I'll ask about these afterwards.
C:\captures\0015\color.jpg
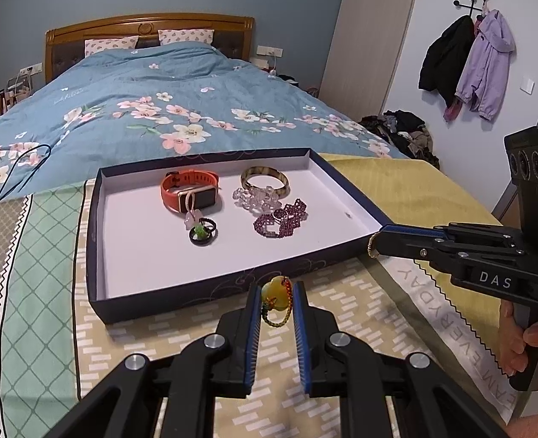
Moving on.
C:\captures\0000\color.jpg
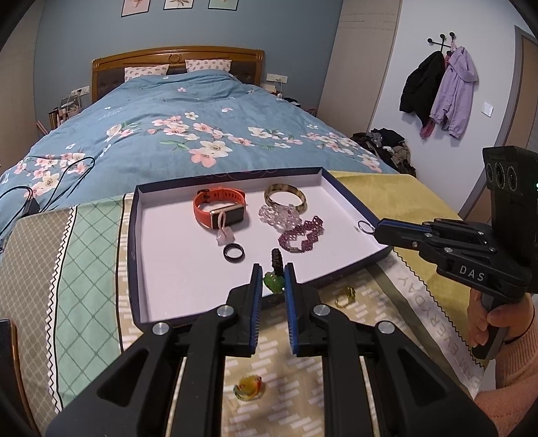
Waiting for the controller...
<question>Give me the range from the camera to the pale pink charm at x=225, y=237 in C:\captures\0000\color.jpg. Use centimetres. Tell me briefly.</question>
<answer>Maybe 22.9 cm.</answer>
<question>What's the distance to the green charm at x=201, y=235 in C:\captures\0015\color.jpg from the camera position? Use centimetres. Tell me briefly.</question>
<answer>Estimated at 24.0 cm.</answer>
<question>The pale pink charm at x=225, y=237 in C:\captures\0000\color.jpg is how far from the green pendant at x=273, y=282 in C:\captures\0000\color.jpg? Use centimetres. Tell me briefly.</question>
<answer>Just about 11.8 cm.</answer>
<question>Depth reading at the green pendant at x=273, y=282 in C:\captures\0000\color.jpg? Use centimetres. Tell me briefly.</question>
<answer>12.4 cm.</answer>
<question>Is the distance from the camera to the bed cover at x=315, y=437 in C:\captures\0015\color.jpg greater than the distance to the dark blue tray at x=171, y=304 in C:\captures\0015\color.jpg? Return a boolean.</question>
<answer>False</answer>
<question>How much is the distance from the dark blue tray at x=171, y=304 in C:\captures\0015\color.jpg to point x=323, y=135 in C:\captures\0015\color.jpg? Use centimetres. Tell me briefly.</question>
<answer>About 74.9 cm apart.</answer>
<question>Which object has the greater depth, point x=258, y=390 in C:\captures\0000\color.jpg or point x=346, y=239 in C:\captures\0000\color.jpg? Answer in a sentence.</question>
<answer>That's point x=346, y=239 in C:\captures\0000\color.jpg.</answer>
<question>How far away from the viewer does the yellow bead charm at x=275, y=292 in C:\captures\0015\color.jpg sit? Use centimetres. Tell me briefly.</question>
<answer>12.3 cm.</answer>
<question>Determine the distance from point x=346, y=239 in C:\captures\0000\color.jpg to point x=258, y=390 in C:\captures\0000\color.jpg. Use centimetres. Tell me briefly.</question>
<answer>21.4 cm or so.</answer>
